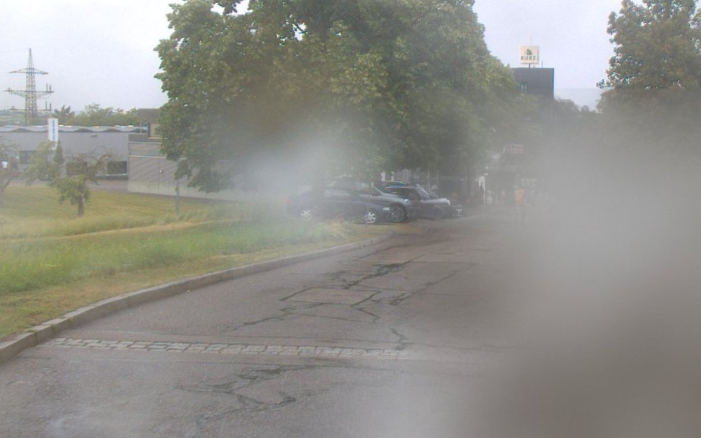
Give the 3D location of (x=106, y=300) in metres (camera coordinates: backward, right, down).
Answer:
(-12.46, -2.78, 0.89)

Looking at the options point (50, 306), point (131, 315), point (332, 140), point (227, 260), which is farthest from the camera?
point (332, 140)

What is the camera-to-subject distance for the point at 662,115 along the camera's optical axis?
104ft

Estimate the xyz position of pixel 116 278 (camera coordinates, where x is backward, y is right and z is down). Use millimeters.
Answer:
(-14971, -3216, 784)

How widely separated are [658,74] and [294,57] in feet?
33.7

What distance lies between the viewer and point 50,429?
6.72 metres

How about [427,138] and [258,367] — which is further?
[427,138]

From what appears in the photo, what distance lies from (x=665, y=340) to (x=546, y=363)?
2.12 meters

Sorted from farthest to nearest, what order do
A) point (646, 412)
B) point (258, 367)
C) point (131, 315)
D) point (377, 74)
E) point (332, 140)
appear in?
point (332, 140) > point (377, 74) > point (131, 315) > point (258, 367) > point (646, 412)

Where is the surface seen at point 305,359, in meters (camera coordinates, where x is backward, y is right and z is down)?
(-9.41, -0.39, 1.16)

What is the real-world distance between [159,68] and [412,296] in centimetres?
1865

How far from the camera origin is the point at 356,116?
30.3 metres

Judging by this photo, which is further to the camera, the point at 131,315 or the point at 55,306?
the point at 131,315

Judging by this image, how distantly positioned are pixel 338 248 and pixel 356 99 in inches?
302

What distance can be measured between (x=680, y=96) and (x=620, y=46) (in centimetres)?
236

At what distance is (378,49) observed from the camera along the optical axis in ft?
104

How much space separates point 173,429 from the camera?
270 inches

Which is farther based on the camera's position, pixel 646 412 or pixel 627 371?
pixel 627 371

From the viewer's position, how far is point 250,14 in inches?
1196

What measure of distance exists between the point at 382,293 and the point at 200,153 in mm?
15478

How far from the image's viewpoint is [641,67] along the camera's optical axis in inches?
1210

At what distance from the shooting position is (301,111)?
29355mm

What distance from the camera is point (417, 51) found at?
32.7 m
